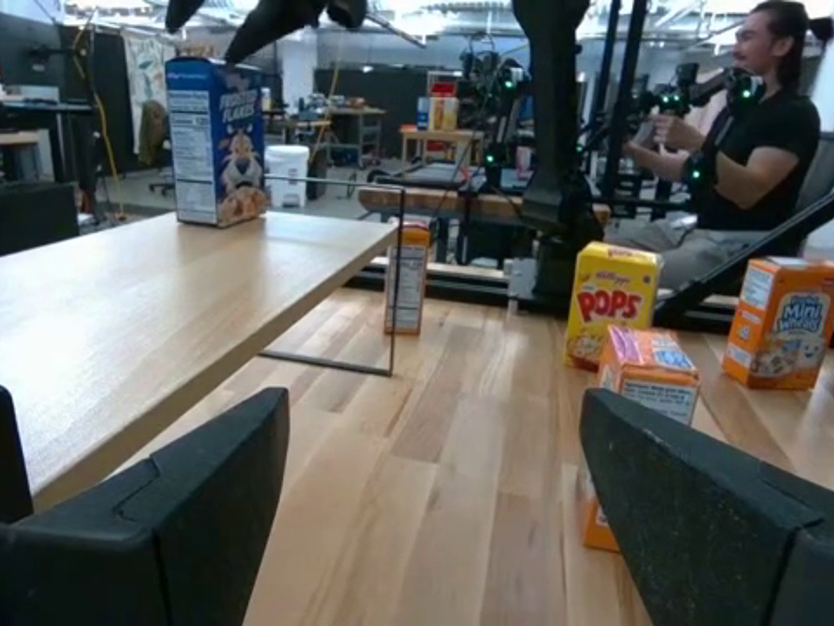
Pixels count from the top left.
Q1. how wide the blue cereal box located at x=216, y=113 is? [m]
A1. 0.073 m

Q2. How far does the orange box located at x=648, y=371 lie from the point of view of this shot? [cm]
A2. 29.8 cm

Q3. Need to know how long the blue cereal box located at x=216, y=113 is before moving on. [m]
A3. 0.119 m

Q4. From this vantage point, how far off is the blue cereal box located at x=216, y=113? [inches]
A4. 16.4 in

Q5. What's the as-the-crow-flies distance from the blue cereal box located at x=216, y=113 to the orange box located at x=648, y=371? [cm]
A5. 34.2 cm

